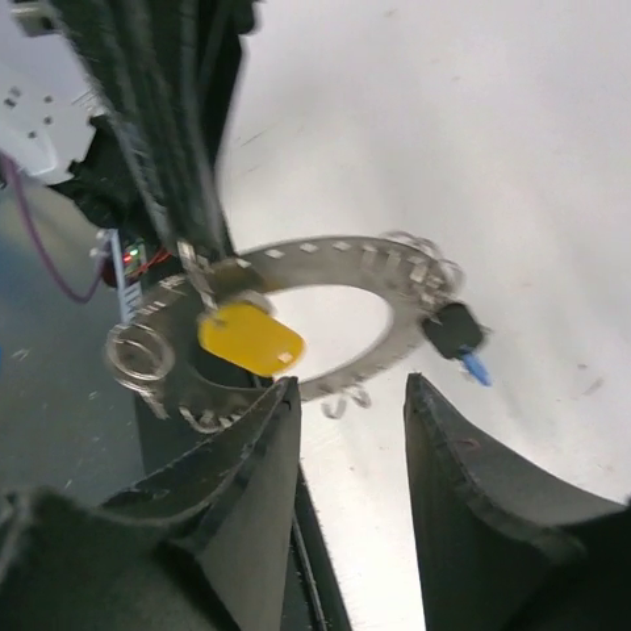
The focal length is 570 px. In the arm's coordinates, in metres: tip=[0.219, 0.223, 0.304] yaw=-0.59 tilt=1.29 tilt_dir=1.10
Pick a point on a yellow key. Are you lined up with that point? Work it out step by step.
Yellow key: at (242, 334)
Where the gripper would land if it went straight down: (521, 489)
Offset right in the picture: about -0.047 m
Offset up in the picture: about 0.027 m
Picture right, in the arm's axes = (cos(yaw), sin(yaw)) = (cos(-0.59), sin(-0.59)) = (0.831, -0.556)
Picture up, in the arm's axes = (-sin(yaw), cos(yaw)) = (0.556, 0.831)
Move = offset right * picture right + offset up * picture up = -0.047 * (0.831, -0.556) + 0.027 * (0.556, 0.831) = (-0.024, 0.049) m
Target = tip + move = (0.219, 0.223) + (-0.024, 0.049) = (0.195, 0.272) m
Length of the move = sqrt((-0.024)^2 + 0.049^2) = 0.055 m
Lined up (within 0.02 m)? 0.055 >= 0.02, so no
